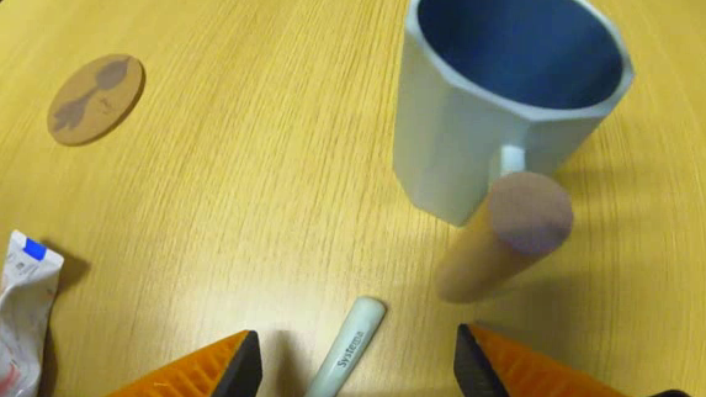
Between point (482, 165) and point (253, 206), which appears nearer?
point (482, 165)

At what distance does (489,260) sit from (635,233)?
0.470 feet

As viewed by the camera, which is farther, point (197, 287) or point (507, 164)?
point (197, 287)

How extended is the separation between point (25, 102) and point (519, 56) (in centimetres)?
35.8

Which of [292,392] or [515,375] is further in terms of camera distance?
[292,392]

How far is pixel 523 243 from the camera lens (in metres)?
0.08

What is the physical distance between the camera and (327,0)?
0.848ft

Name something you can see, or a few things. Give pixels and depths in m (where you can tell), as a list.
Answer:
- wooden desktop (256, 125): 0.214 m
- round brown coaster (97, 99): 0.224 m
- crumpled white toothpaste tube (21, 324)

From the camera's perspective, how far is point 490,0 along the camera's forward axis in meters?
0.13

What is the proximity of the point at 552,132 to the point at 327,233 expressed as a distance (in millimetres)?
118

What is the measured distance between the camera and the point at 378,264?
0.18 m

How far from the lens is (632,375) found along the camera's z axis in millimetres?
145

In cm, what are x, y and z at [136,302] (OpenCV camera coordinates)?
(-11.0, 6.2, 17.4)

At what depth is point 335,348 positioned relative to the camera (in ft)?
0.51

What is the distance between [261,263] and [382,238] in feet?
0.19

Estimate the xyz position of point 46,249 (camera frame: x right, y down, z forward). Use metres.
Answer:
(-0.164, 0.035, 0.163)

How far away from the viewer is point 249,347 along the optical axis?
136mm

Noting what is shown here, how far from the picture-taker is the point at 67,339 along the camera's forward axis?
0.16 metres
